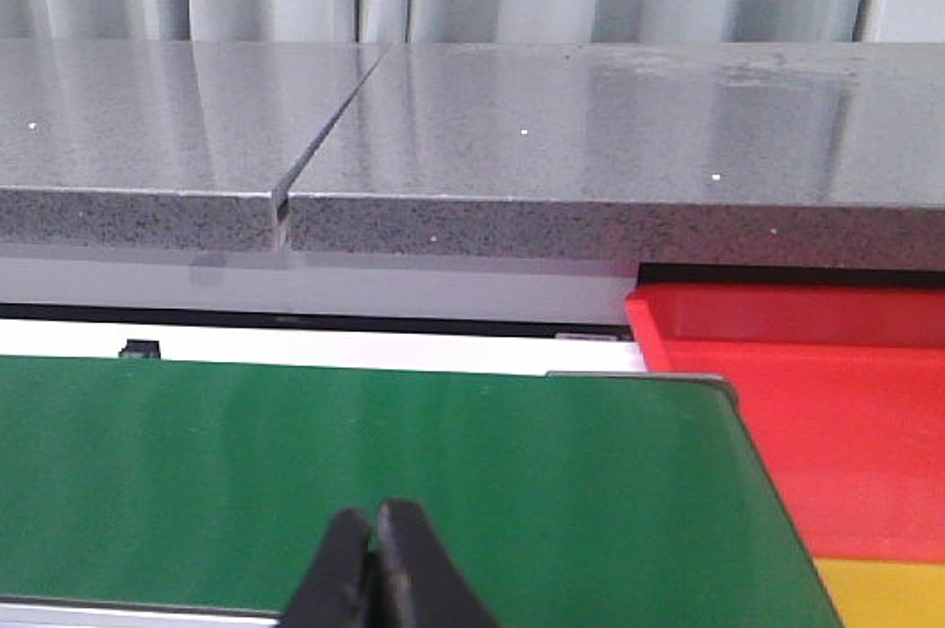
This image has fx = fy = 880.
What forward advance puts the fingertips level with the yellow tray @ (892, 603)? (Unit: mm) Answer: ~178 mm
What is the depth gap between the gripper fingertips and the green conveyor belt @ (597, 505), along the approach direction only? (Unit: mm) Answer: ~164 mm
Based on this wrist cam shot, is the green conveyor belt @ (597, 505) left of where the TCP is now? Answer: no
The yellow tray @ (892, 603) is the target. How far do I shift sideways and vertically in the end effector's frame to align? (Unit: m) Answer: 0.191 m to the right, then 0.139 m down
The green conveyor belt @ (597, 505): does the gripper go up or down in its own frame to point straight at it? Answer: down
